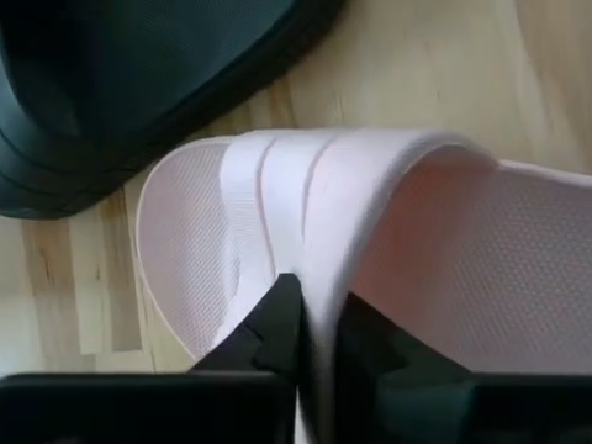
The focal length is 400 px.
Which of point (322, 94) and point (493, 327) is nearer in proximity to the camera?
point (493, 327)

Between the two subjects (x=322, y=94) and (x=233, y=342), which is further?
(x=322, y=94)

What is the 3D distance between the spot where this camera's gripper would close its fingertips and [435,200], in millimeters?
49

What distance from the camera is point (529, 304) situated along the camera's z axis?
11.9cm

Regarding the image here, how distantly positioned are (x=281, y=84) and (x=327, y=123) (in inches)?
1.09

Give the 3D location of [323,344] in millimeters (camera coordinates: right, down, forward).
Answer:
(6, 26, 84)

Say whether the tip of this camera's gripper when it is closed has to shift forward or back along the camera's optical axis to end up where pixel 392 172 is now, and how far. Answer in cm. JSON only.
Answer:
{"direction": "back", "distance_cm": 2.3}

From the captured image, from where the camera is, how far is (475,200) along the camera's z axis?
0.401ft

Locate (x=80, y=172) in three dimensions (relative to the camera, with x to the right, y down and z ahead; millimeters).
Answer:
(-95, -22, 171)

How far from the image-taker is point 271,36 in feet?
0.453

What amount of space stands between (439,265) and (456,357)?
29 mm

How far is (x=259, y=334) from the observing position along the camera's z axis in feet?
0.230

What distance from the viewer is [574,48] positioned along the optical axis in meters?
0.128

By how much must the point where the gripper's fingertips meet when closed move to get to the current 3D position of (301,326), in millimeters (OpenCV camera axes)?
(-4, 1, -28)

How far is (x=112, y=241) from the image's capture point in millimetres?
201

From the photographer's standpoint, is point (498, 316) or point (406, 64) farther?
point (406, 64)

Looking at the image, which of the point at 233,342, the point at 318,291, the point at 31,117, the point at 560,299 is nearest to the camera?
the point at 233,342

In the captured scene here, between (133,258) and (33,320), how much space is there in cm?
8.6

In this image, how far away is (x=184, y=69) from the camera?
0.150m

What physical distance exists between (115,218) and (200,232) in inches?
2.65

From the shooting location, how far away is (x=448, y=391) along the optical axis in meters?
0.039

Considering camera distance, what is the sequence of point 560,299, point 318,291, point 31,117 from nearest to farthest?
point 318,291
point 560,299
point 31,117

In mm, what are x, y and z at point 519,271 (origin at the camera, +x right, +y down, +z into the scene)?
(65, 15, 120)

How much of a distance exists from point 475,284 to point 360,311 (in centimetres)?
6.0

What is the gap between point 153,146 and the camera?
0.565 ft

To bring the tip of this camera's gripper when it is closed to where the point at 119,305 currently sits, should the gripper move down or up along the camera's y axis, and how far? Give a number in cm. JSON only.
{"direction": "down", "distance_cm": 2.2}

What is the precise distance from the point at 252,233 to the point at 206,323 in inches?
1.90
